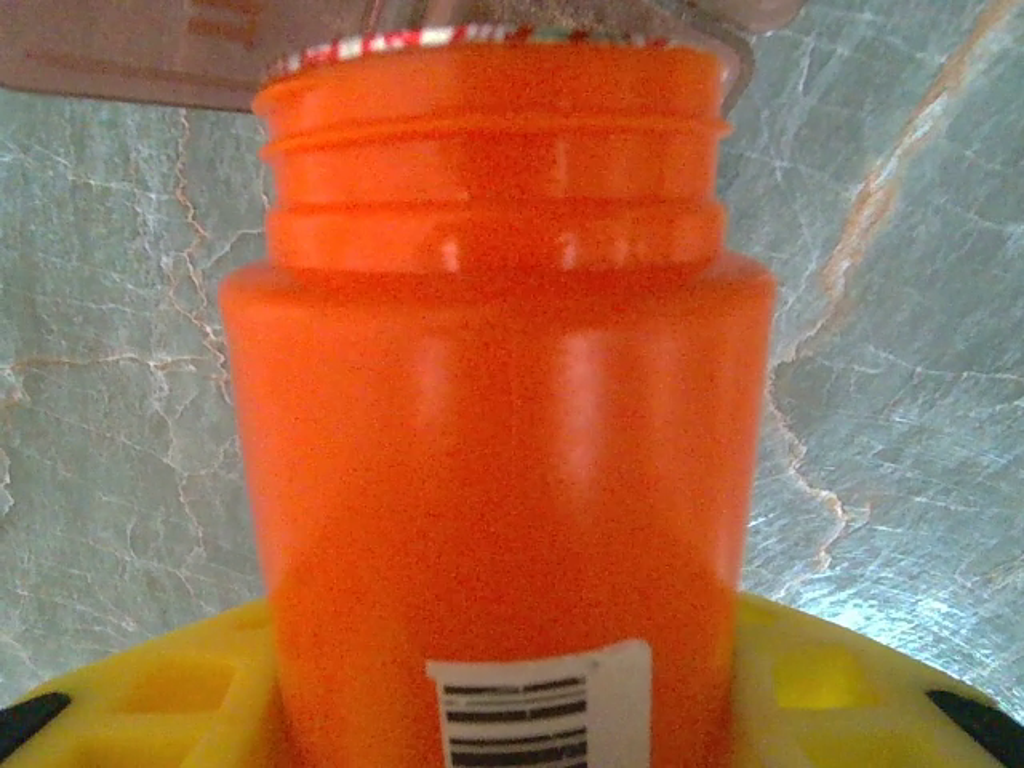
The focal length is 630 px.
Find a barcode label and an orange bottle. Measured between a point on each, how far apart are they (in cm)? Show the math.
Barcode label: pixel (567, 711), depth ≈ 5.6 cm
Orange bottle: pixel (500, 328), depth ≈ 4.6 cm
Difference across the image ≈ 3.4 cm
Depth difference = 5.6 − 4.6 = 1.0 cm
Total distance = √(difference across the image² + depth difference²) = √(3.4² + 1.0²) = 3.5 cm
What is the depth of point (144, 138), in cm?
10.5
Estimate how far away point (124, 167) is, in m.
0.11
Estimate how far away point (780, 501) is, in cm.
13.6
